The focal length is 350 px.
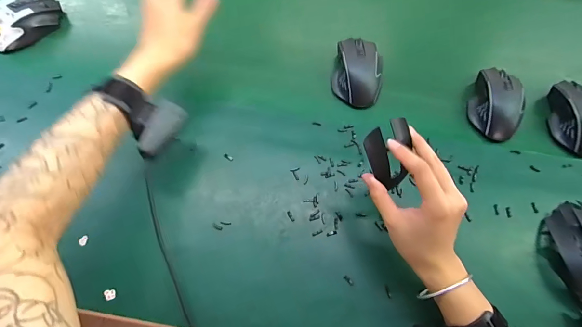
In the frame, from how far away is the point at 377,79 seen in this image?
51.4 cm

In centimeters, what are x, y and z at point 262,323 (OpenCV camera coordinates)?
(-3.3, 18.7, 40.4)

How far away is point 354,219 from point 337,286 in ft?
0.28

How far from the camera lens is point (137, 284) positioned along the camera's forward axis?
40.4 centimetres

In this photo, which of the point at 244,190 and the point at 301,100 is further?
the point at 301,100

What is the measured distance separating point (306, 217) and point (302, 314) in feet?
0.37

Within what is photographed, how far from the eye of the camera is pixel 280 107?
1.650ft

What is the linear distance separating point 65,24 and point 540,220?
772 mm

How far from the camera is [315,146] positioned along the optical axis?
0.48 m

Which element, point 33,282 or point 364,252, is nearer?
point 33,282

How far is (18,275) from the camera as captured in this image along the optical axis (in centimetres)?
25.1

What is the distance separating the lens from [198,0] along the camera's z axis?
1.463 feet

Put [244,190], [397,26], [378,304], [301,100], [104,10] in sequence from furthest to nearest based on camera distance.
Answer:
[397,26] → [104,10] → [301,100] → [244,190] → [378,304]

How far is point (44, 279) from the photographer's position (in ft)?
0.84

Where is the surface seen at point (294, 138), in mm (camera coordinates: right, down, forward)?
(6, -34, 482)

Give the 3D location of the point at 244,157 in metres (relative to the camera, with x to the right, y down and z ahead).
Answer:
(-0.062, -0.008, 0.469)

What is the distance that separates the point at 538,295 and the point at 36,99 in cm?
70.9

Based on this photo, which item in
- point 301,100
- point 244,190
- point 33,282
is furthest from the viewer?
point 301,100

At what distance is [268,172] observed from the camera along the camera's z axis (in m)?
0.46

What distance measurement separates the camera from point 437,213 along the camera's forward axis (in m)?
0.32

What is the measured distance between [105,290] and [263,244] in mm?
185

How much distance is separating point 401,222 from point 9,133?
0.52 metres

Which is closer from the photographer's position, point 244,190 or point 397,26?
point 244,190
